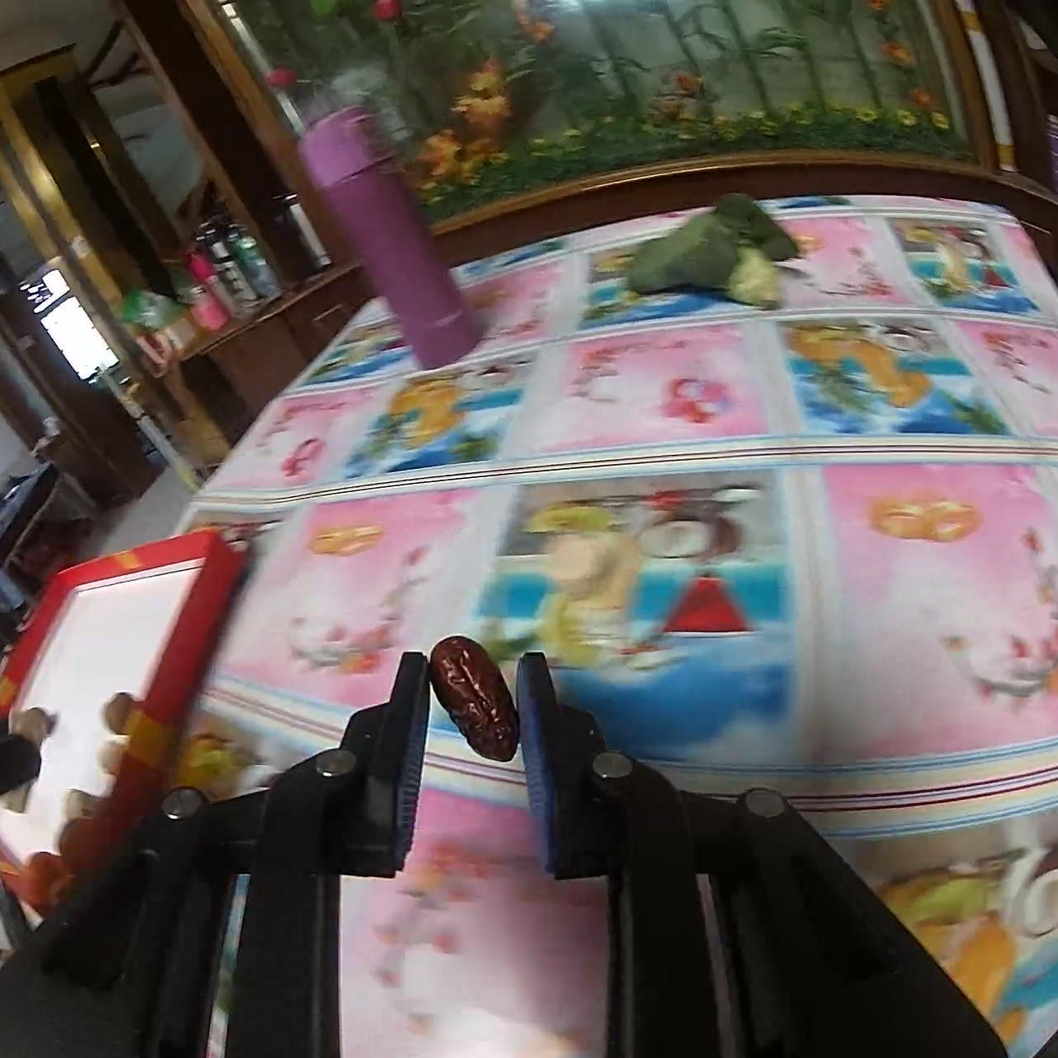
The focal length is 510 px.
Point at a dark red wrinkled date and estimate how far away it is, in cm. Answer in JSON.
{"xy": [476, 699], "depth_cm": 11.8}
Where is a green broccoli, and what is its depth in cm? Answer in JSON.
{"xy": [712, 247], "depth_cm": 27.8}
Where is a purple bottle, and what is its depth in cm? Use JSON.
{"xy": [391, 254], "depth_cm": 33.3}
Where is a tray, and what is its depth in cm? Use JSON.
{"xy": [178, 656], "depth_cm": 23.9}
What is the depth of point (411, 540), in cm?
25.9
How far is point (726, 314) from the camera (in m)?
0.29
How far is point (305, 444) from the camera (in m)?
0.40
